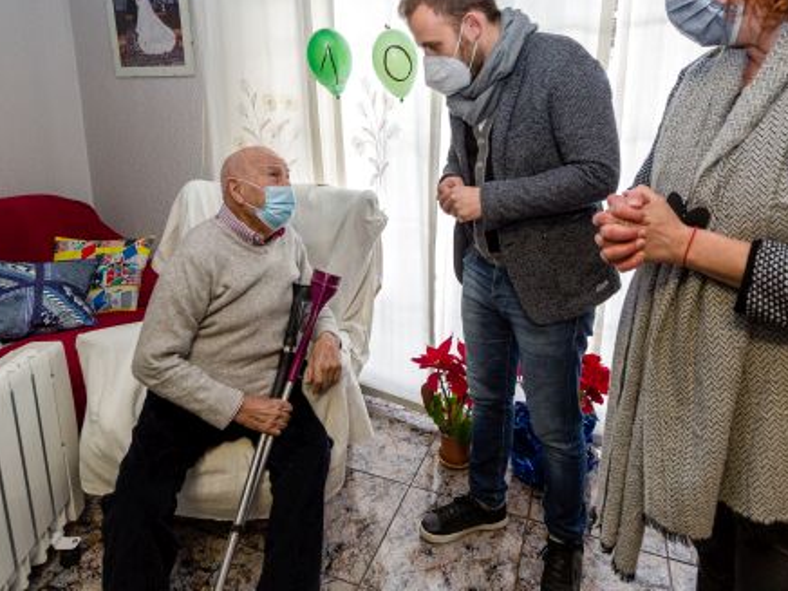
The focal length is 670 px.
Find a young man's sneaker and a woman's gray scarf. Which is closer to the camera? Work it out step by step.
Young man's sneaker: at (459, 519), depth ≈ 183.9 cm
Woman's gray scarf: at (694, 335), depth ≈ 104.7 cm
Compare the depths: 104.7 < 183.9
Closer: woman's gray scarf
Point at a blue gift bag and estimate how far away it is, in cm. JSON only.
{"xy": [535, 449], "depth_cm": 205.1}
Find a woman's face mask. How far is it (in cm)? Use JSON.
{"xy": [703, 8], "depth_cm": 102.7}
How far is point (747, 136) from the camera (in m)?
0.976
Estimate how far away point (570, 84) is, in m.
1.388
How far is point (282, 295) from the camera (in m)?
1.698
